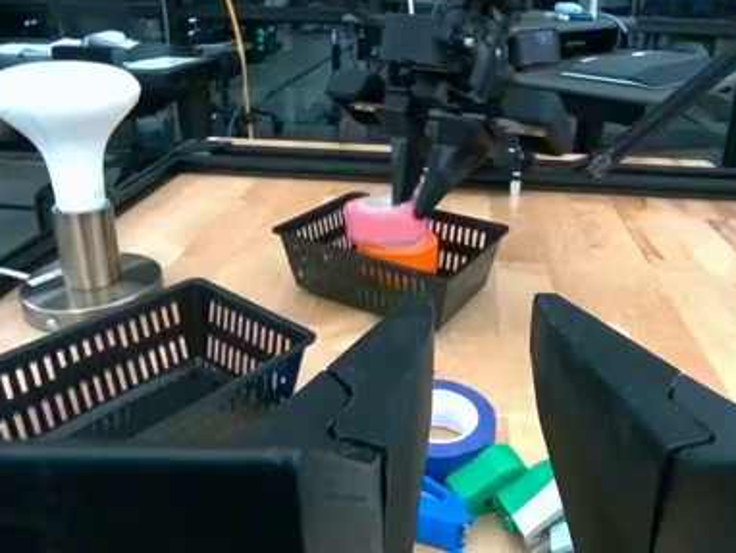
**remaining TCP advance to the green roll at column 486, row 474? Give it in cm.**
about 14 cm

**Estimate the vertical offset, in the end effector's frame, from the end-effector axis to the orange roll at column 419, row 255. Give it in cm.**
down by 13 cm

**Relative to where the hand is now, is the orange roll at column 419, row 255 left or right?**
left

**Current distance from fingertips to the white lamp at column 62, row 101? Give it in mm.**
about 385 mm

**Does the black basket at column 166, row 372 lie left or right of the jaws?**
left

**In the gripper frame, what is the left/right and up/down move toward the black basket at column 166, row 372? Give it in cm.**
left by 17 cm, down by 17 cm

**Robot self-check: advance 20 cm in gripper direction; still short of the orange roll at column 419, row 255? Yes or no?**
yes

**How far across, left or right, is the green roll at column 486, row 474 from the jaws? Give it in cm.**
right by 2 cm

